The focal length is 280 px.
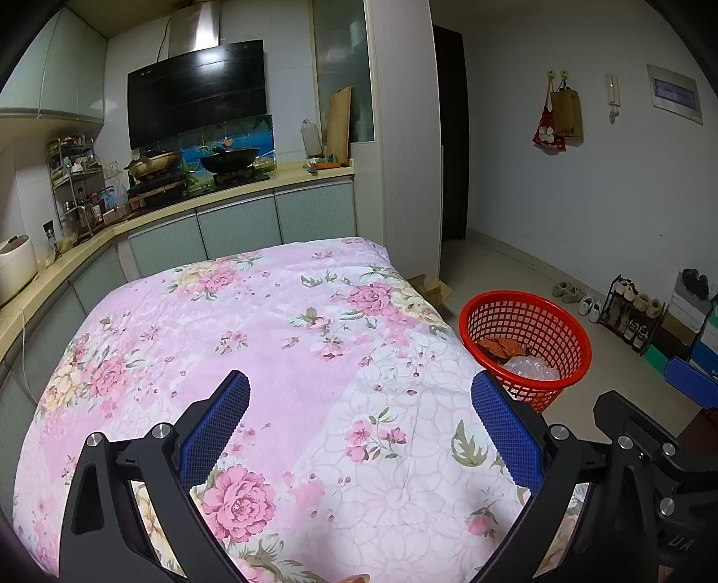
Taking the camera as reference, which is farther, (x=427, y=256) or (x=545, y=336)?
(x=427, y=256)

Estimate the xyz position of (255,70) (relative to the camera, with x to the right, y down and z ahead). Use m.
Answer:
(-0.585, -1.305, 1.097)

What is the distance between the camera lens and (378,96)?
2.772ft

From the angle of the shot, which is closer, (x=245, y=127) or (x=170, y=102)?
(x=170, y=102)

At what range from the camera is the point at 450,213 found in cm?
232.3

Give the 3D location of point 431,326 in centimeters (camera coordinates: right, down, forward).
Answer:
(8.9, 3.5, 32.6)

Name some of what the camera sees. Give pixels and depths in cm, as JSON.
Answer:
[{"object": "floral cloth", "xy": [287, 358], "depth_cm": 29.8}]

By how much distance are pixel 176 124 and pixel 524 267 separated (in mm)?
2587

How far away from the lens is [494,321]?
42.6cm

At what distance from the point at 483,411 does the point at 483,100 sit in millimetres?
2519

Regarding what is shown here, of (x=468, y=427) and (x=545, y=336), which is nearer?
(x=468, y=427)

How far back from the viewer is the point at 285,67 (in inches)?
48.17

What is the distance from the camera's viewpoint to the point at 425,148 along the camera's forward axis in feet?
3.347

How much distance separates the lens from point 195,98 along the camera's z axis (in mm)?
1039

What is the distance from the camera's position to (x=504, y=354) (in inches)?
15.28

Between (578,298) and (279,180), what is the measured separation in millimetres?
1915

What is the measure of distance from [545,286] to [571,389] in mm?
956

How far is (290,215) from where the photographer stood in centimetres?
120.4
